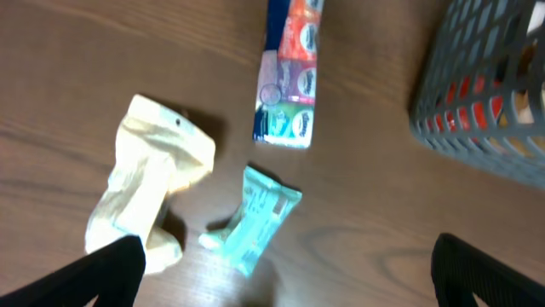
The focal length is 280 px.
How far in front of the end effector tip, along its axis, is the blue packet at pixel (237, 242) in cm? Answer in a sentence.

Along where the gripper points, the separation between its tips and the blue packet at pixel (237, 242) is 19.7 centimetres.

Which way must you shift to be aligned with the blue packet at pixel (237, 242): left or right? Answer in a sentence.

Compared with the jaws, the blue packet at pixel (237, 242) is off to the left.

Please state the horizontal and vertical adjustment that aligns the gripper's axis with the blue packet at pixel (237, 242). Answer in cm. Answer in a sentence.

The alignment correction needed for the blue packet at pixel (237, 242) in the gripper frame is 4.7 centimetres left and 18.5 centimetres down.

